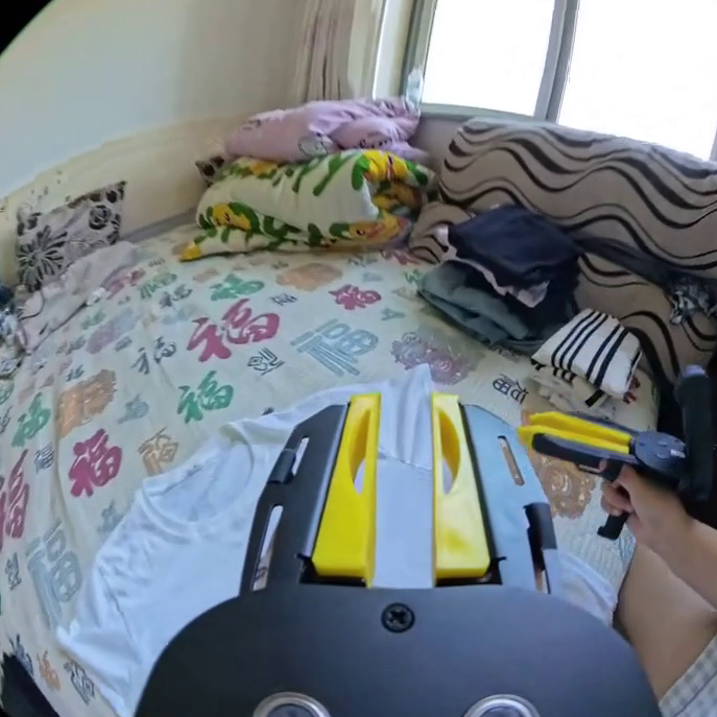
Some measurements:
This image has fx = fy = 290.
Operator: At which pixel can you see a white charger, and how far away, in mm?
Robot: no white charger in this image
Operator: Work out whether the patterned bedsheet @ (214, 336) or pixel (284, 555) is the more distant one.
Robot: the patterned bedsheet @ (214, 336)
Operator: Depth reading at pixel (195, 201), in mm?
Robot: approx. 1391mm
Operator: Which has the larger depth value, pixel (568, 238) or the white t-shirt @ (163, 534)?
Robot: pixel (568, 238)
